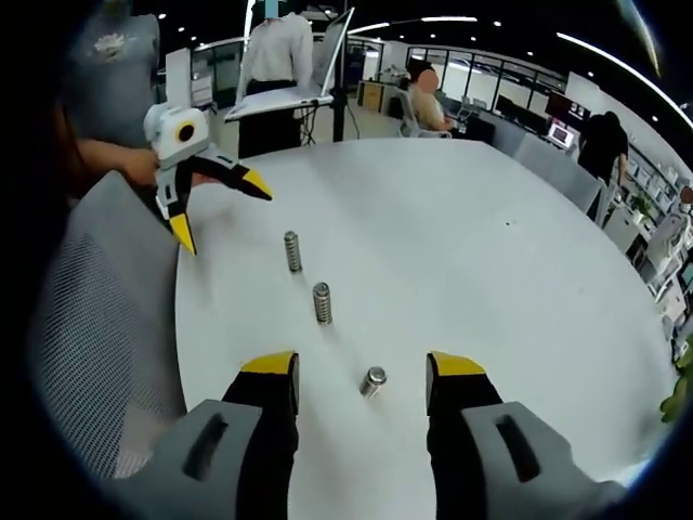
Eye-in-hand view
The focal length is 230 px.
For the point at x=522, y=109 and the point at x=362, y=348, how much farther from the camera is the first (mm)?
2976
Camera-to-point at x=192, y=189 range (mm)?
431
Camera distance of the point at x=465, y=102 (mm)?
3998
